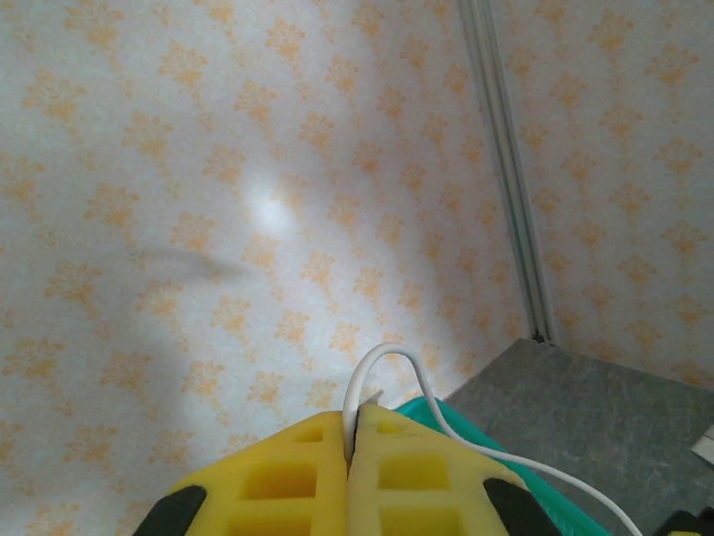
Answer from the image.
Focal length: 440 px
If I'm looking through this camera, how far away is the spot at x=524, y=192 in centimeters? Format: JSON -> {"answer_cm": 81.9}
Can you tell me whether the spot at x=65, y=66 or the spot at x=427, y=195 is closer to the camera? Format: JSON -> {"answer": "spot at x=65, y=66"}
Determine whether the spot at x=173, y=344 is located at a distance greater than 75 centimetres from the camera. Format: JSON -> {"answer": false}
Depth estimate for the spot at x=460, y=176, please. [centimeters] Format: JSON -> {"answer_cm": 78.0}
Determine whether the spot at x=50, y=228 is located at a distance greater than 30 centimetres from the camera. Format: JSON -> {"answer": true}
